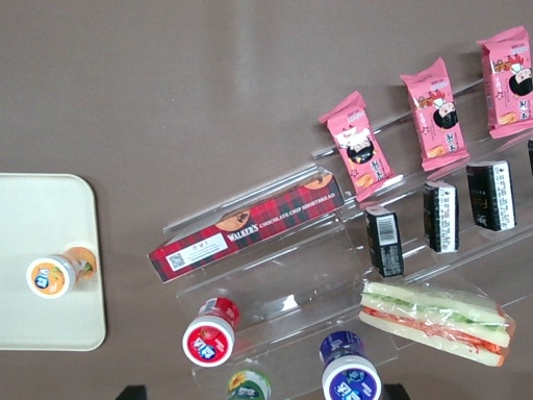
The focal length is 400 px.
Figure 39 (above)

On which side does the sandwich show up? right
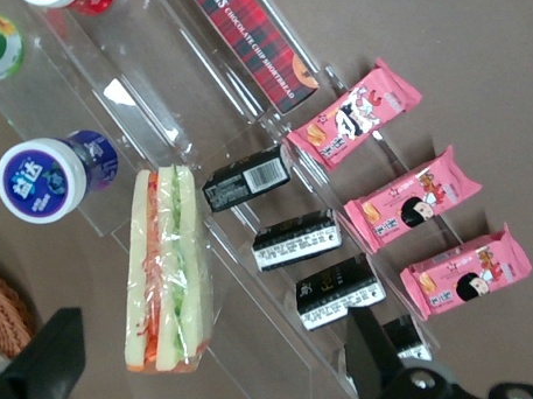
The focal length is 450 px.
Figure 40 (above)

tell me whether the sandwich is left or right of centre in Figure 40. left
